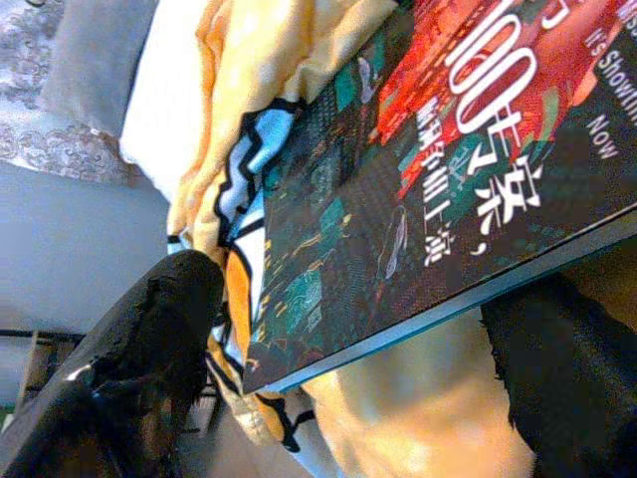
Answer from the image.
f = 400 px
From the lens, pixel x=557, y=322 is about 0.07 m away.
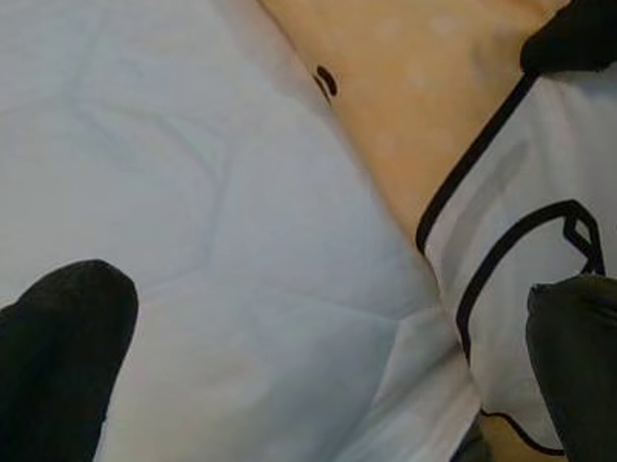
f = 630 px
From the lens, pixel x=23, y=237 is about 0.29 m away.
